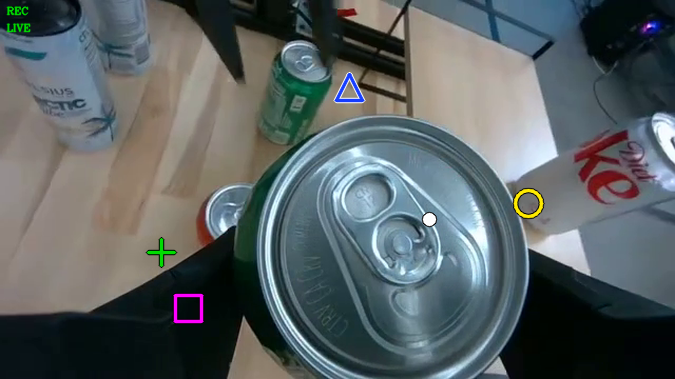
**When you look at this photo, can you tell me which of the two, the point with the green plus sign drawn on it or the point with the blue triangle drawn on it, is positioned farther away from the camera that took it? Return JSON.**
{"answer": "point with the blue triangle drawn on it"}

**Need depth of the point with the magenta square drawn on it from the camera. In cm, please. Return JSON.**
{"answer_cm": 6.3}

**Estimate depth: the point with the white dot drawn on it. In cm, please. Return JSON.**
{"answer_cm": 6.6}

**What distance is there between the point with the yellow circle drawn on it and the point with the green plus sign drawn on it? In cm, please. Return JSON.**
{"answer_cm": 35.5}

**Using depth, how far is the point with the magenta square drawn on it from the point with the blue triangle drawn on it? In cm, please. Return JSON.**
{"answer_cm": 49.7}

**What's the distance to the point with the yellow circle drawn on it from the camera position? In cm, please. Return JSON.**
{"answer_cm": 31.6}

